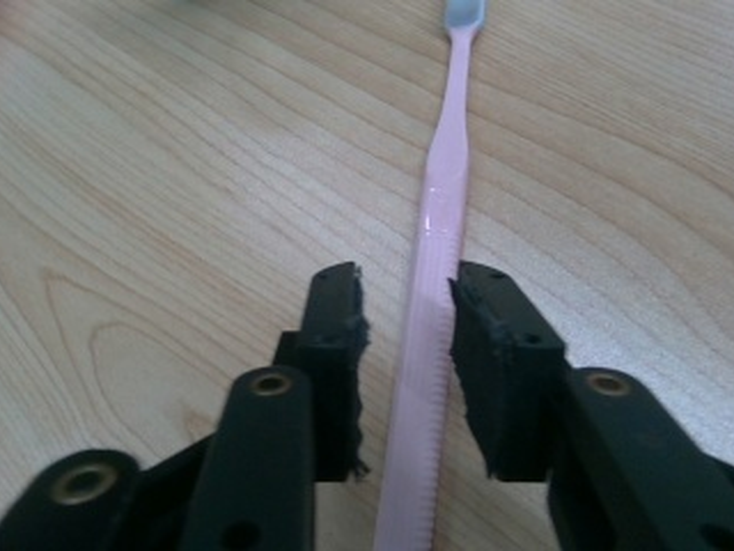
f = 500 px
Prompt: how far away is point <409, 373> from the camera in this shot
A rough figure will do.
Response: 12 cm

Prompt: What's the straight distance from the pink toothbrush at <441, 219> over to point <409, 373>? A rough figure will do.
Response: 4 cm

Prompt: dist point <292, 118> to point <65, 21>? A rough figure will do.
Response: 12 cm

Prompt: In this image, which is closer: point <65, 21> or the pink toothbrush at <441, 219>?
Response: the pink toothbrush at <441, 219>

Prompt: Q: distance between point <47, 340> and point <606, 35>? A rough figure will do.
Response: 20 cm

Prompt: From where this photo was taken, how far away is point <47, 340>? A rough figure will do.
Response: 15 cm

